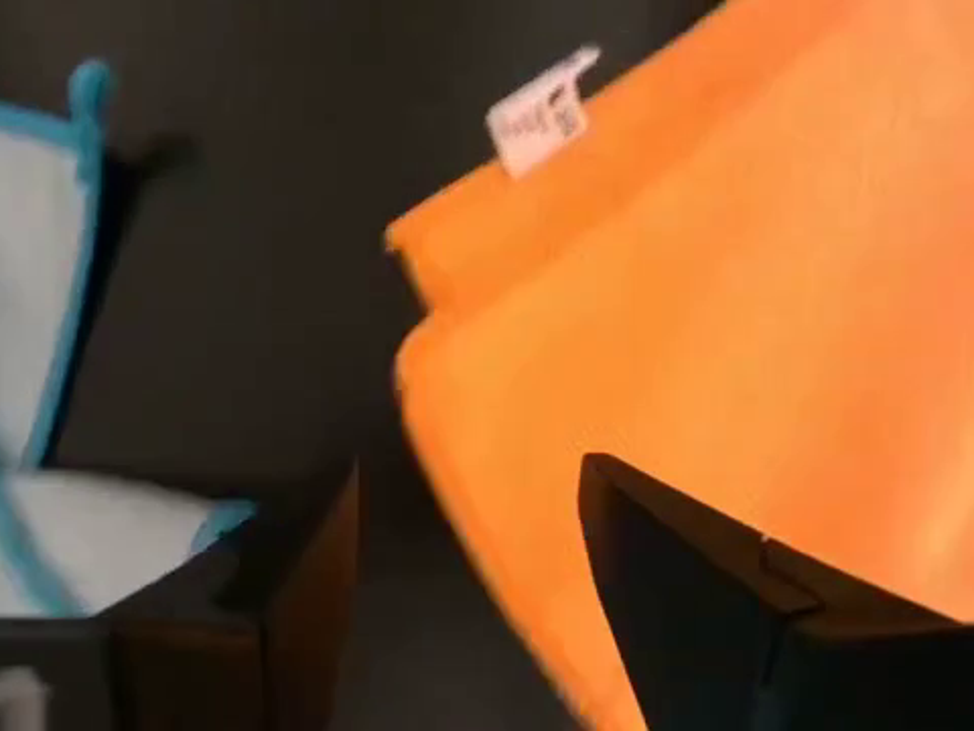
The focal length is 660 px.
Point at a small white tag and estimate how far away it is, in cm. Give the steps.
Location: (538, 114)
Opposite edges: (533, 79), (572, 139)
Apparent span = √((572 - 533)² + (139 - 79)²) = 72 px
Physical span ≈ 1.6 cm
Distance from the camera = focal length × physical span / apparent span = 660 × 1.6 / 72 = 14.7 cm
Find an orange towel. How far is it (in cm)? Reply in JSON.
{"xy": [741, 301], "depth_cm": 13.6}
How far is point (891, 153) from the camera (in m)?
0.131
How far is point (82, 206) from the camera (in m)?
0.164
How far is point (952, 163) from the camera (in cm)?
12.9
